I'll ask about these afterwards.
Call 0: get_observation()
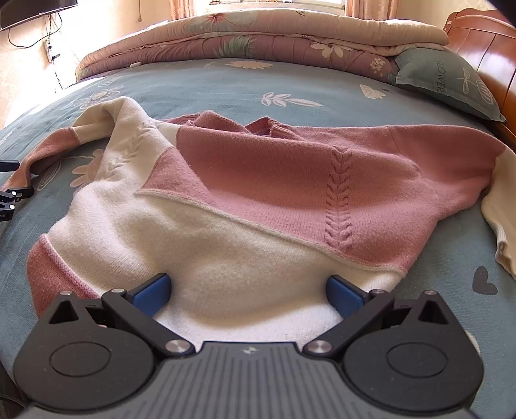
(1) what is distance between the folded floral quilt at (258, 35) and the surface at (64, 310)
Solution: Straight line: 97.5 cm.
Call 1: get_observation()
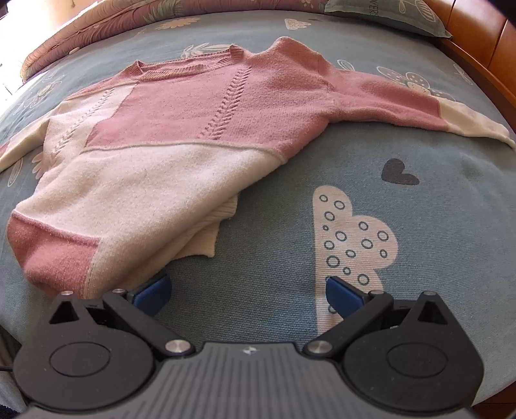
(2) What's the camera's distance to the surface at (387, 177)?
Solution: The surface at (387, 177) sits about 19.3 cm away.
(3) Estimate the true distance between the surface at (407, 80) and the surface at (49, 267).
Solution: They're about 54.2 cm apart.
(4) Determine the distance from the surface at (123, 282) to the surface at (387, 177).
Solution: 22.9 cm
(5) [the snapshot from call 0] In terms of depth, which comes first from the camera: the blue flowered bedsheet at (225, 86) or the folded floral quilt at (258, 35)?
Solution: The blue flowered bedsheet sits closer.
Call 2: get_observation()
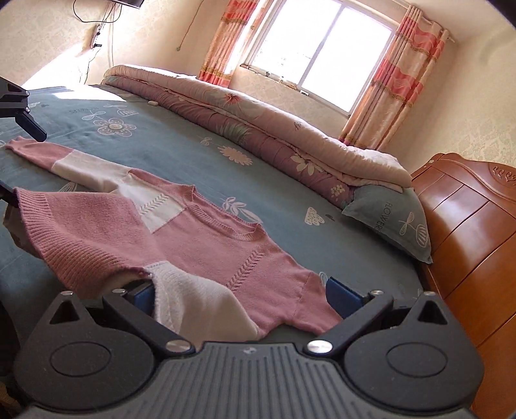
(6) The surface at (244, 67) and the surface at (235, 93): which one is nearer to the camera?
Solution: The surface at (235, 93) is closest.
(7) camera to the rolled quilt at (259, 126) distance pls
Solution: It's about 102.7 cm away.
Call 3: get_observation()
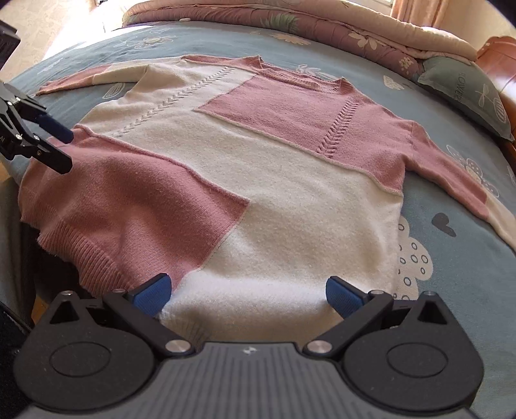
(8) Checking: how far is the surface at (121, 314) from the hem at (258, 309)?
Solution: That's roughly 8.9 cm.
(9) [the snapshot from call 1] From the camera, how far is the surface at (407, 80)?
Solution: It's 30.6 cm away.
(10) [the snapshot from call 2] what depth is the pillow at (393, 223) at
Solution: Estimated at 80.8 cm.
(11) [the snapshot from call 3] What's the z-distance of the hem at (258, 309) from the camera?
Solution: I'd say 14.0 cm.
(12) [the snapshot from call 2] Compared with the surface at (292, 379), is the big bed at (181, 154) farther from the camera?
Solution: yes
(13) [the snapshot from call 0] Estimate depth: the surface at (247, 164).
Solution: Roughly 22.2 cm.
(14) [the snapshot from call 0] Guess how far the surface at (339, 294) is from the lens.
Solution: Roughly 11.2 cm.
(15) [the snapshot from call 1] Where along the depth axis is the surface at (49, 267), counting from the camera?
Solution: The camera is 11.7 cm from the surface at (49, 267).
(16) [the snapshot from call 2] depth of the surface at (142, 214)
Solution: 44.1 cm.
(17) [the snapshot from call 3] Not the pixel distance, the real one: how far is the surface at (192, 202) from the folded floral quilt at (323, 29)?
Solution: About 95.5 cm, straight-line.
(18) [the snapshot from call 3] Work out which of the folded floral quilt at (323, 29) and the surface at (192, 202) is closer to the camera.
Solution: The surface at (192, 202), it seems.
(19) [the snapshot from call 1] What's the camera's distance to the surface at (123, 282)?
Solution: Looks like 13.4 cm.
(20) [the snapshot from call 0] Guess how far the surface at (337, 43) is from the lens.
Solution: Around 64.5 cm.
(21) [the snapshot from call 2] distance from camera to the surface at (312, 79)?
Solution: 227.9 cm or so.
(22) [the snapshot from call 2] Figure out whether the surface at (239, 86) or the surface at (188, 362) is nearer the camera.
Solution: The closer one is the surface at (188, 362).
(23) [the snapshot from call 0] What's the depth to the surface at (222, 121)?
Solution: It's 24.8 cm away.
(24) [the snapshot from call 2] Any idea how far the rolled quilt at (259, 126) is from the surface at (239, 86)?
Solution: Estimated: 183.3 cm.
